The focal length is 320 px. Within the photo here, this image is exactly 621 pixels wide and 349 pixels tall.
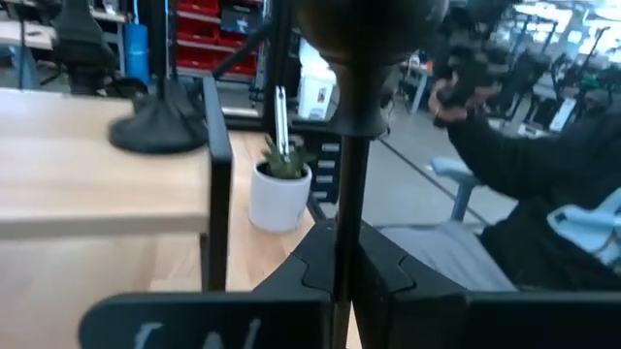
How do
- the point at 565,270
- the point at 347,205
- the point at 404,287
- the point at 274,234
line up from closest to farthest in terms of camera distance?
the point at 404,287, the point at 347,205, the point at 274,234, the point at 565,270

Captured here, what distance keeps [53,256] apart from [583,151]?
2.563 ft

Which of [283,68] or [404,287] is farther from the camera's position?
[283,68]

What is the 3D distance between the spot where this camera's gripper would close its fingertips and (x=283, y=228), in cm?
29.3

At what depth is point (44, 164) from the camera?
18.0 centimetres

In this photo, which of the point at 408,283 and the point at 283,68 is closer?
the point at 408,283

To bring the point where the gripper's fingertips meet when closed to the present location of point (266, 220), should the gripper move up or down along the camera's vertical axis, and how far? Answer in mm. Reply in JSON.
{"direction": "down", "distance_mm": 35}

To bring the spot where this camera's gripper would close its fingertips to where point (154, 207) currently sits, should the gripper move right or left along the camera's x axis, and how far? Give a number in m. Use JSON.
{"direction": "left", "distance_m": 0.091}

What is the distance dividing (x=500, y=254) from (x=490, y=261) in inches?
0.94

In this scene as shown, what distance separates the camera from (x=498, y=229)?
677 mm

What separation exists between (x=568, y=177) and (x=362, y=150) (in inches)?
26.24

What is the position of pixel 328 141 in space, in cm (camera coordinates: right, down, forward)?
(3.7, -8.7, 75.8)

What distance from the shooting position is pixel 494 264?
0.637 m

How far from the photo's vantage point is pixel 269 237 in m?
0.387

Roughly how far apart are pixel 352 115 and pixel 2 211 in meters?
0.162

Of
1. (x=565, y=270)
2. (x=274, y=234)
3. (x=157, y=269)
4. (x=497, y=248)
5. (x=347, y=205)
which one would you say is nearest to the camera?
(x=347, y=205)

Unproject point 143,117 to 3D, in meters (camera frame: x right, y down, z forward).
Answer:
(-0.123, -0.043, 0.226)

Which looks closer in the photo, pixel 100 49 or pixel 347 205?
pixel 347 205

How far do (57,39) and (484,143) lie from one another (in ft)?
2.595

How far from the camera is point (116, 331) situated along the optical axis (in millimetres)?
36

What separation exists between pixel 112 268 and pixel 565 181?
28.12 inches

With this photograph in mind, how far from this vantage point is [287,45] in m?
0.653

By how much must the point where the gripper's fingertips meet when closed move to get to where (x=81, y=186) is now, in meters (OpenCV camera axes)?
(-0.134, -0.014, 0.057)

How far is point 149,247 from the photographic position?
0.334 metres

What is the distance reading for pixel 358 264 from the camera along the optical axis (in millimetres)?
83

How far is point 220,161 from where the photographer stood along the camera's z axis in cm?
14.6

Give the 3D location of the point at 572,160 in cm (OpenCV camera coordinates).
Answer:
(46.9, -3.0, 56.0)
